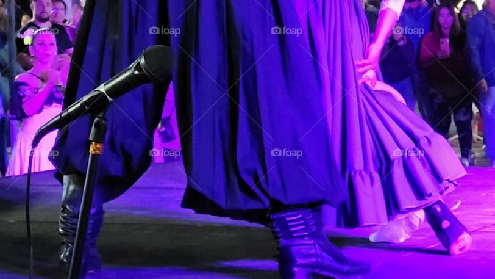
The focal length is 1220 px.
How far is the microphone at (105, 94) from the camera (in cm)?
216.4
